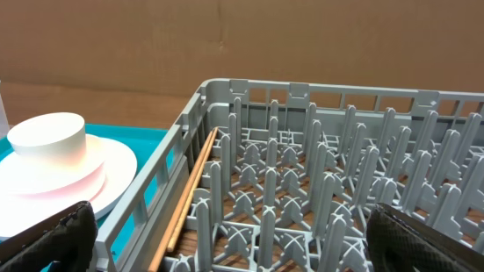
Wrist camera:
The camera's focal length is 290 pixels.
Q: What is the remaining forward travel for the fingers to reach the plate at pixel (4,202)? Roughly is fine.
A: 18 cm.
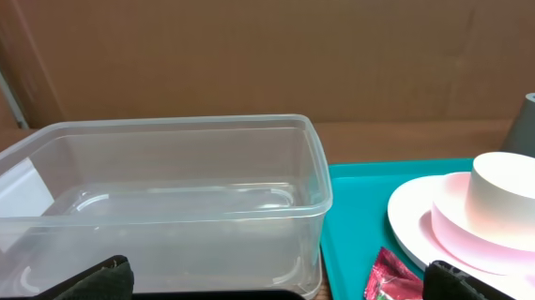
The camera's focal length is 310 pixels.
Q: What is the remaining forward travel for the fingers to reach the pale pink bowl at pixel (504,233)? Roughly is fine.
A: 14 cm.
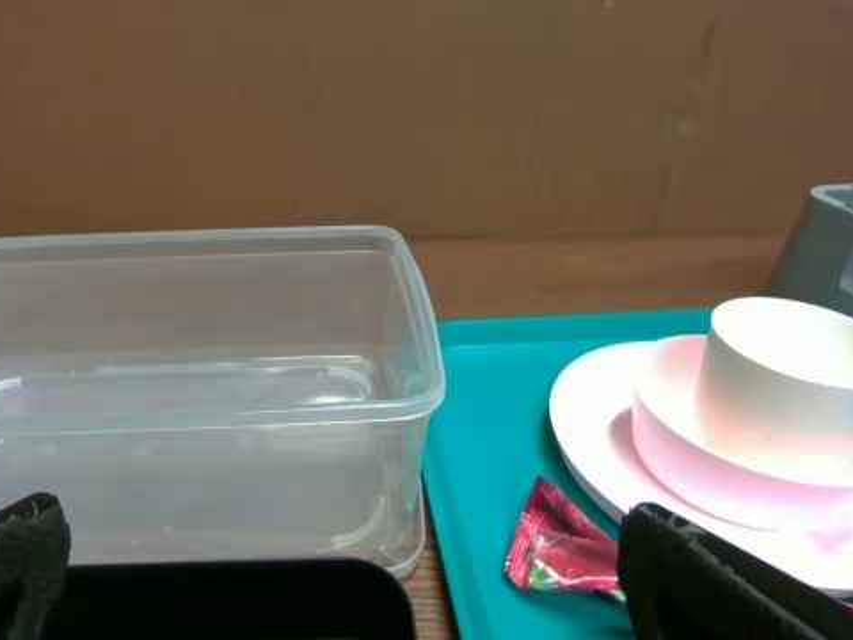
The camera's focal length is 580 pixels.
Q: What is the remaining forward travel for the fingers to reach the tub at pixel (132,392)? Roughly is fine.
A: 26 cm.
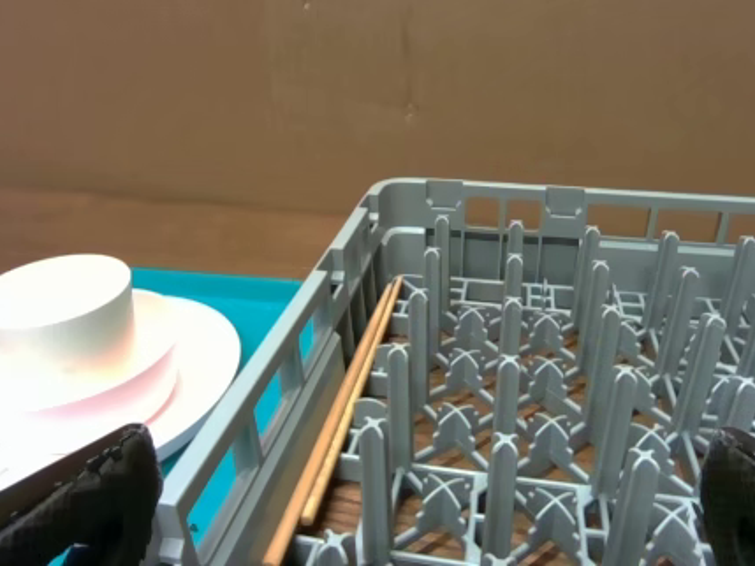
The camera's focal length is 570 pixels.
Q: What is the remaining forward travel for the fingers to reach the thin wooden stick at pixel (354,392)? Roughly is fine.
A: 20 cm.
